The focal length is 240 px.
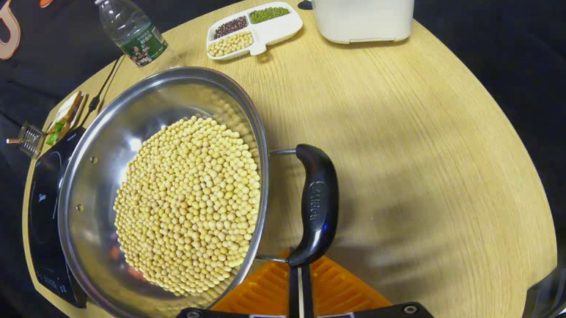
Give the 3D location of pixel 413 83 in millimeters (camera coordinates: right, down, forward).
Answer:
(144, -96, 228)

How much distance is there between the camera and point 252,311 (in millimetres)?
78

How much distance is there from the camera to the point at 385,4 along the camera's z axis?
7.90 inches

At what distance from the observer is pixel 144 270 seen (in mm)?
189

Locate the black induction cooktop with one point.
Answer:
[42, 226]

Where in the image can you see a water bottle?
(130, 31)

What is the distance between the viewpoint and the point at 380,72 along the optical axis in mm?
246

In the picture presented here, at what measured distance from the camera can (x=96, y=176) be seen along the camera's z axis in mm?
237

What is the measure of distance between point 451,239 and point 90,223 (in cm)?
37.6

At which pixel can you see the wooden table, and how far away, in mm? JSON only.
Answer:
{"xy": [423, 160], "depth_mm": 185}

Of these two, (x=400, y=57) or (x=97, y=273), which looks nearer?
(x=97, y=273)

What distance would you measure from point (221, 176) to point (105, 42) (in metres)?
0.705

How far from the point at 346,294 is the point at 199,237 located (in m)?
0.145

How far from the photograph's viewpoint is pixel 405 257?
152mm

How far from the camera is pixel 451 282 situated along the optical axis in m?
0.129

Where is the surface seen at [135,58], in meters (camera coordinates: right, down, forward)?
(-0.210, -0.164, 0.271)

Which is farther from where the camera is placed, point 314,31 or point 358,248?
point 314,31

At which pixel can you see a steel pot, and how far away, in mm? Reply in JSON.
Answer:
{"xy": [100, 174], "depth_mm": 241}

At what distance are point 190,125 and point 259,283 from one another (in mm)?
202

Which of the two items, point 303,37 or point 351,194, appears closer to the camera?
point 351,194

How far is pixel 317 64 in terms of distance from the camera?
0.278m
